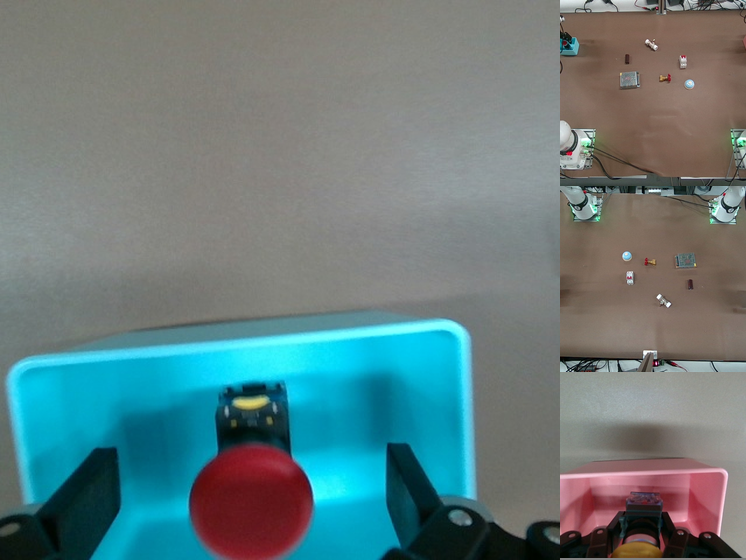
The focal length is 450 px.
Q: How close are the fingertips to the red button located at (251, 496), distance-wise?
A. 3.3 centimetres
B. 2.0 centimetres
A: A
